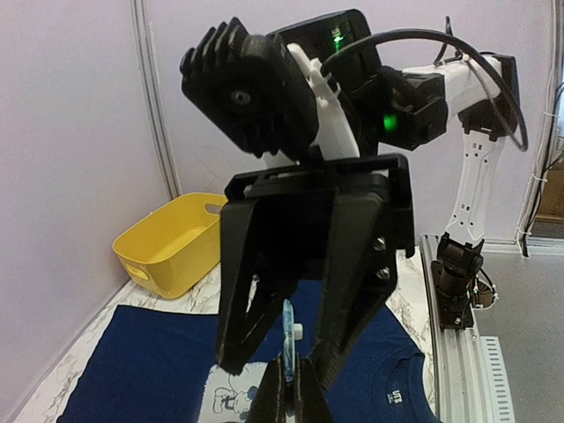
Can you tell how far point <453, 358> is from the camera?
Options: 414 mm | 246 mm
414 mm
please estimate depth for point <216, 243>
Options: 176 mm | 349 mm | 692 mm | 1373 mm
692 mm
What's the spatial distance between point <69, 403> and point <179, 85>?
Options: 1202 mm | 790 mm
790 mm
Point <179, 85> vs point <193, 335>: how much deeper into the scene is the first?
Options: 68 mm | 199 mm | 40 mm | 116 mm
199 mm
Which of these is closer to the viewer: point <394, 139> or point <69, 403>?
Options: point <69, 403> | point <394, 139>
point <394, 139>
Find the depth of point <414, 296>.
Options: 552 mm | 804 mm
552 mm
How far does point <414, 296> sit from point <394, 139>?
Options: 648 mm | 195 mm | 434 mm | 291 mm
434 mm
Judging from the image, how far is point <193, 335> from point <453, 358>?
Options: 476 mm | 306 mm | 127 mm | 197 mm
476 mm
